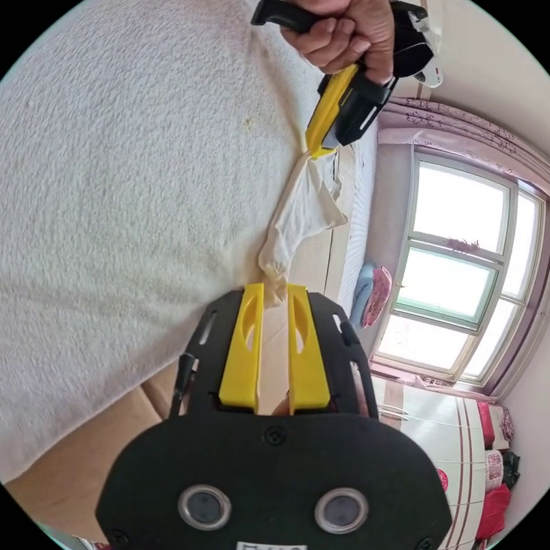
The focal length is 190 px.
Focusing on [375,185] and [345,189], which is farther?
[375,185]

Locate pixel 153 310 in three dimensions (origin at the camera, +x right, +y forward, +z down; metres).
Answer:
(-0.087, 0.120, 0.025)

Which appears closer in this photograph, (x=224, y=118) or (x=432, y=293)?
(x=224, y=118)

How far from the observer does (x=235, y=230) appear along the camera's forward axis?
18.5 centimetres

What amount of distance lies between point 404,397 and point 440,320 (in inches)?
49.20

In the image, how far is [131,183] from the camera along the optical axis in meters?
0.090

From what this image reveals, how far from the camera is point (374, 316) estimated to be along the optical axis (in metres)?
2.006

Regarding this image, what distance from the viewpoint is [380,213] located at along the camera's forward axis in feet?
6.899

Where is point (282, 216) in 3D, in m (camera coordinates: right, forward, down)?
(0.011, 0.253, -0.079)

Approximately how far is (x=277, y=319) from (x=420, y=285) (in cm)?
287.7

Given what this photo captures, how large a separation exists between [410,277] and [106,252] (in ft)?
9.982

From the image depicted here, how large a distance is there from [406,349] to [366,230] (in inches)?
86.91

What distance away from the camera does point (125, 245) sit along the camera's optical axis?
0.314ft

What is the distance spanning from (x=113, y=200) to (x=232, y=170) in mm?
108

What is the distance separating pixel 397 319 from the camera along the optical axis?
2582mm

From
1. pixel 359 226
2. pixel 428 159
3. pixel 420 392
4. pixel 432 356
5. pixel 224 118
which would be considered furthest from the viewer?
pixel 432 356

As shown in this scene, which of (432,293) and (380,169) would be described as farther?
(432,293)

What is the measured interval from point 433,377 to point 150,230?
12.476 feet

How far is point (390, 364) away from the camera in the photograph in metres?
2.642

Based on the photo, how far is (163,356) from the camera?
0.129m

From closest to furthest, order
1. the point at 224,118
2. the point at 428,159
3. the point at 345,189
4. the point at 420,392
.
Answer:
the point at 224,118 → the point at 345,189 → the point at 428,159 → the point at 420,392

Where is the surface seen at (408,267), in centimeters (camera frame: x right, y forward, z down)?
(186.8, 233.1, -13.4)

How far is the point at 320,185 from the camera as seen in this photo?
1.147 feet
